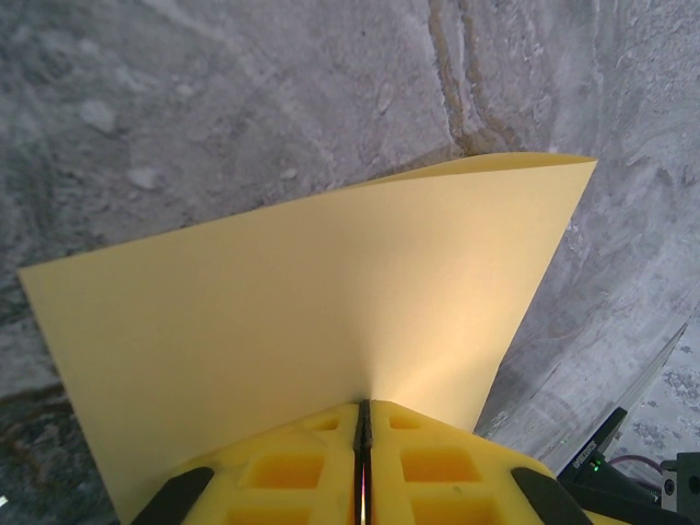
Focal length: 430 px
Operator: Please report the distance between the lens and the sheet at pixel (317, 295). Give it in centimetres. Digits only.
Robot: 6.6
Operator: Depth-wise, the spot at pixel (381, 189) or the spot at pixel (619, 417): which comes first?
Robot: spot at pixel (381, 189)
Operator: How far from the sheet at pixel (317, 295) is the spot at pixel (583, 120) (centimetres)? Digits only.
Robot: 8.1
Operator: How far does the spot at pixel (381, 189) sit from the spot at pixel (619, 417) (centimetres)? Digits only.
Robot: 53.1
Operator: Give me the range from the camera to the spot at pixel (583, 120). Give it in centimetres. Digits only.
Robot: 10.3
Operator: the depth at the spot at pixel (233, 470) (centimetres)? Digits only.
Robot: 6.1
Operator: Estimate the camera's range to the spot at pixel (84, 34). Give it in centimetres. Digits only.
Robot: 3.5
